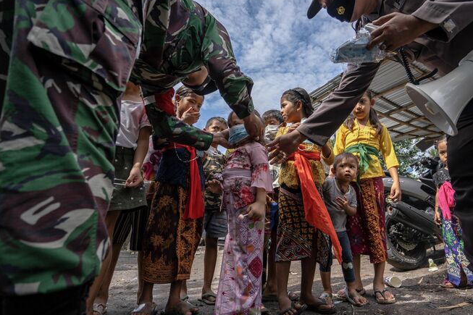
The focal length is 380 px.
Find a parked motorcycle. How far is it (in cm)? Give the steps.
Location: (412, 219)
Endpoints: (405, 269), (422, 158)
Size in the image = √((422 − 405)² + (269 − 158)²) = 112 px
Actual size ≈ 93.4 cm
Distance = focal length × actual size / size in the image = 380 × 93.4 / 112 = 316.9 cm
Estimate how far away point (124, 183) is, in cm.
178.3
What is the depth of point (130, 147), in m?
1.88
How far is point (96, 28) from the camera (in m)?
0.77
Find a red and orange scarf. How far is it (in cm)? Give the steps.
Location: (314, 199)
Endpoints: (298, 150), (340, 263)
Size in the image = √((340 − 298)² + (263 − 150)²) = 121 px
Actual size ≈ 59.8 cm
Distance = focal length × actual size / size in the image = 380 × 59.8 / 121 = 187.8 cm
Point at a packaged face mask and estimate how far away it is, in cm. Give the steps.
Location: (358, 48)
Endpoints: (331, 58), (378, 47)
Size in the image = √((378 − 331)² + (58 − 47)²) = 48 px
Actual size ≈ 17.3 cm
Distance = focal length × actual size / size in the image = 380 × 17.3 / 48 = 137.0 cm
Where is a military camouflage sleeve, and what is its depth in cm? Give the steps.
Location: (226, 67)
Endpoints: (206, 11), (245, 116)
Size in the image = √((245 − 206)² + (116 − 11)²) = 112 px
Actual size ≈ 37.8 cm
Distance = focal length × actual size / size in the image = 380 × 37.8 / 112 = 128.2 cm
